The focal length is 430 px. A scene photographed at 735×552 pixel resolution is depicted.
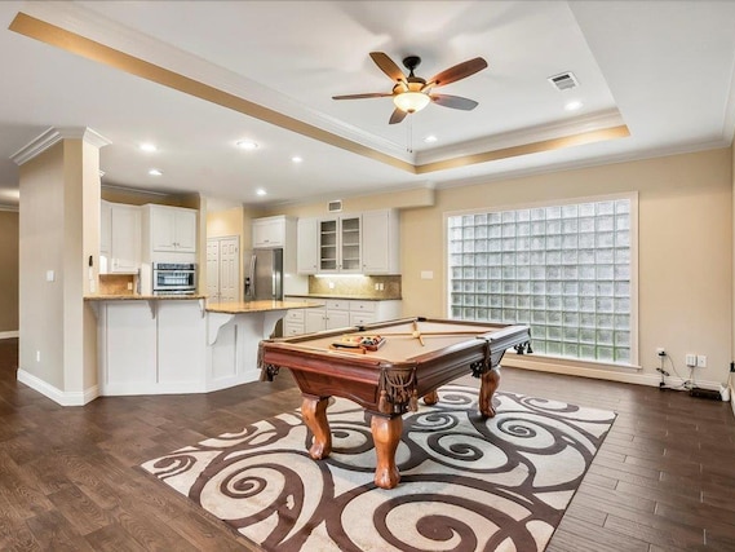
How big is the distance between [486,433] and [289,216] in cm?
578

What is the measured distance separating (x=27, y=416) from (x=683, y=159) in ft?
22.9

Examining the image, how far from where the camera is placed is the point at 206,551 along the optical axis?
1923mm

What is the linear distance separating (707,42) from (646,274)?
9.60ft

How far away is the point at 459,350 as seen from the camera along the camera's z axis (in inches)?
105

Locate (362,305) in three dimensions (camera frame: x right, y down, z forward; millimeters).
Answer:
(-82, 468, 6711)

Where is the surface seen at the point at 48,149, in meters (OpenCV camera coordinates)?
(-3.32, -1.32, 4.37)

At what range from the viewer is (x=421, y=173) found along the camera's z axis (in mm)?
5857

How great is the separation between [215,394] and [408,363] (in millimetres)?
2968

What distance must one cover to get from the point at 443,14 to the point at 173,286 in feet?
19.0

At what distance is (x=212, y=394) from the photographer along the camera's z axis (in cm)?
445

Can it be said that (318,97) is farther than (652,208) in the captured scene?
No

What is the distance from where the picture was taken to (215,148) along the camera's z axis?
459cm

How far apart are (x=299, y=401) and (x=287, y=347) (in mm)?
1715

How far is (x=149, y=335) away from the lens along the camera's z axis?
4.45 meters

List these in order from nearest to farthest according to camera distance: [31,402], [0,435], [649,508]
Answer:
[649,508], [0,435], [31,402]

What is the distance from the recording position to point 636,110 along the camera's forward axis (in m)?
3.64

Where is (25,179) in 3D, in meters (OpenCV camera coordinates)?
(-4.01, -1.13, 4.91)

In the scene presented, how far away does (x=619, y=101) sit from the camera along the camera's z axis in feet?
11.3

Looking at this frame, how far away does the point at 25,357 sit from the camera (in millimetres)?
4929

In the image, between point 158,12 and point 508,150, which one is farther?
point 508,150

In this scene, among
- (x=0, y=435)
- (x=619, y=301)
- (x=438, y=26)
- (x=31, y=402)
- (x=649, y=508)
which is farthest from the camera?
(x=619, y=301)

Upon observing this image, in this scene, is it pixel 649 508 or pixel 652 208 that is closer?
pixel 649 508
